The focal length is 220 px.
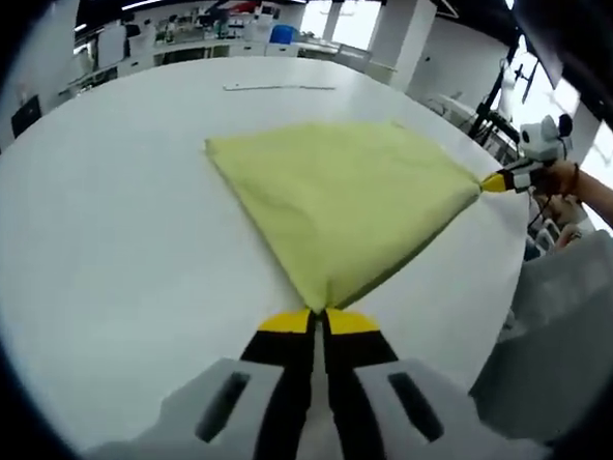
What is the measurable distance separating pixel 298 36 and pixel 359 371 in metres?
5.973

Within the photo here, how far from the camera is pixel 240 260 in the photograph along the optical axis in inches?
5.82

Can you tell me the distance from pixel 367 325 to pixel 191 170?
20.8 centimetres

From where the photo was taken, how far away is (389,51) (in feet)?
9.862

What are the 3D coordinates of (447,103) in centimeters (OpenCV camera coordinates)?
(144.8, -129.1, 162.5)

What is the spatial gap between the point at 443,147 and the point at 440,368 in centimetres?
44.5

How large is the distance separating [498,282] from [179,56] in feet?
11.475

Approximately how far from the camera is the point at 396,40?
9.099 ft

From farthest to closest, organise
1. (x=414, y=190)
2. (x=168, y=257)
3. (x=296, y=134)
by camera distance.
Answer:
(x=296, y=134), (x=414, y=190), (x=168, y=257)

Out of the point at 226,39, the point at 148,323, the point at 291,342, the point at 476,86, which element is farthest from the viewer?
the point at 476,86

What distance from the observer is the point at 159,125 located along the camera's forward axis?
248 millimetres

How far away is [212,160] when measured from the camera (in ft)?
0.695

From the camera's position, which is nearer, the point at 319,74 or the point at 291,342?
the point at 291,342

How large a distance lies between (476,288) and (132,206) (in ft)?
1.113

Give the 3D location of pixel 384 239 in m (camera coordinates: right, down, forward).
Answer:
(0.063, 0.008, 0.169)

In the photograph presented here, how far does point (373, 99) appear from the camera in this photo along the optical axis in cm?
50.8

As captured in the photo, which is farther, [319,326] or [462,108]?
[462,108]

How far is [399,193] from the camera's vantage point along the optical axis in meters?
0.215

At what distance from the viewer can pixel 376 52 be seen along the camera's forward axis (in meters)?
3.239

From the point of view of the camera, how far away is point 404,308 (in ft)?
0.472

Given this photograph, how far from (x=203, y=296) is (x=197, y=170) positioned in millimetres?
134

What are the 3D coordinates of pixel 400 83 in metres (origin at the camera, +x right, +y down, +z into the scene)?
(1.894, -2.974, 3.438)

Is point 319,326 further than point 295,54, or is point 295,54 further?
point 295,54
